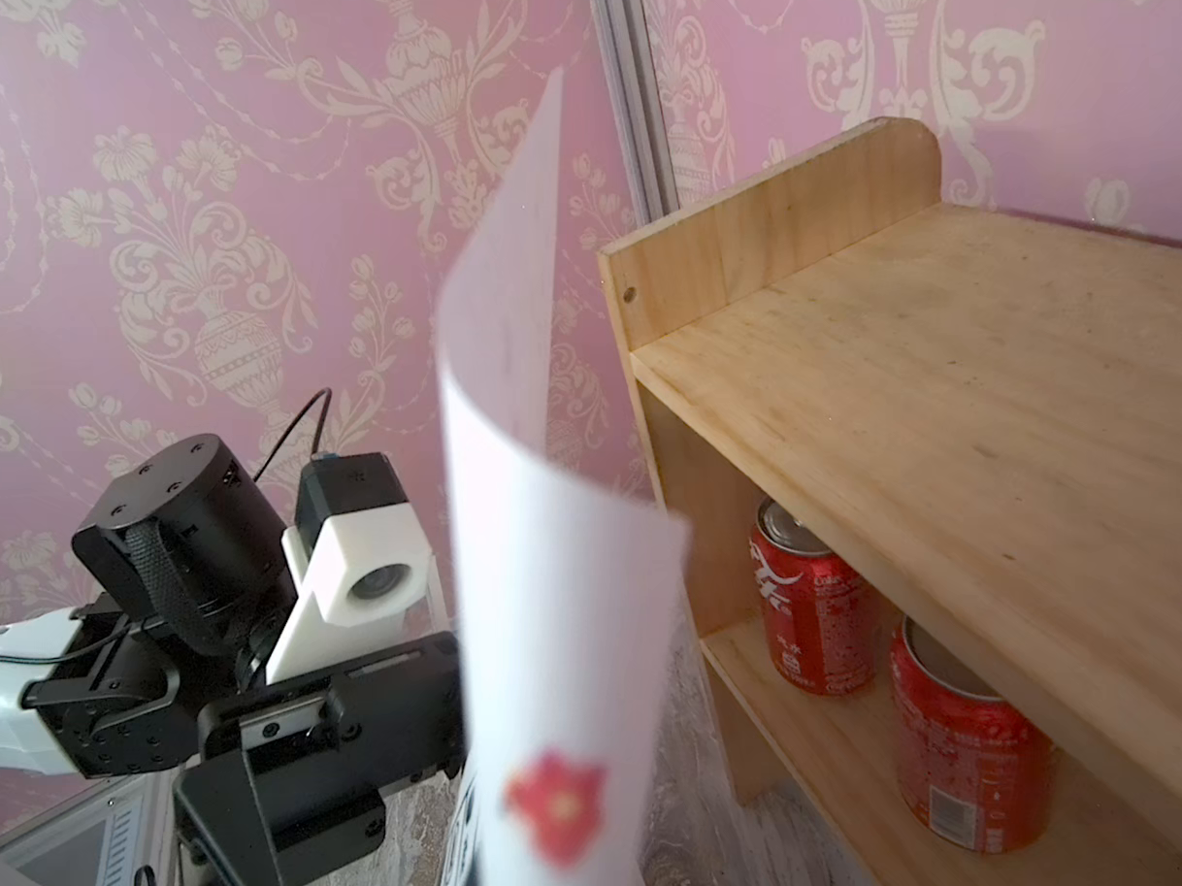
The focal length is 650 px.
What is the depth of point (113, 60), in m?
0.548
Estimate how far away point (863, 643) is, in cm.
36.6
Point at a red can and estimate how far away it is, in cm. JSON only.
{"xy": [970, 748], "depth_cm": 26.8}
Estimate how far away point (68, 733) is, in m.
0.299
